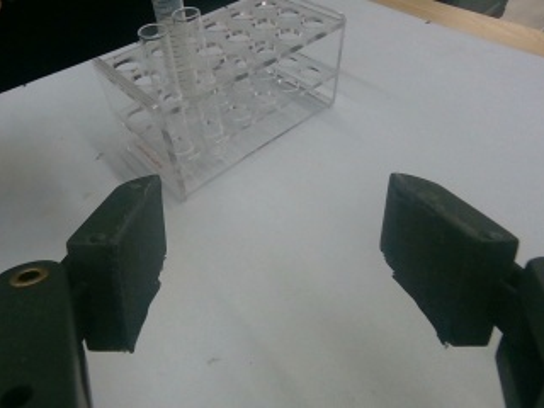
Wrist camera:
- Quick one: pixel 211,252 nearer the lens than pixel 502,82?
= Yes.
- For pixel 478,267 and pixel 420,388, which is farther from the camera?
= pixel 420,388
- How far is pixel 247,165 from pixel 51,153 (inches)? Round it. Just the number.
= 6
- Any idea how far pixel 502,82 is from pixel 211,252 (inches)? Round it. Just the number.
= 11
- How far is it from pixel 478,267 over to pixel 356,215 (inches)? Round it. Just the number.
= 6
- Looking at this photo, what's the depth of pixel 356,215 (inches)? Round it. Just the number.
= 9
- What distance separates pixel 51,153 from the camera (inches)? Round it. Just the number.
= 11
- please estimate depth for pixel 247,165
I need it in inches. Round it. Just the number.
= 10
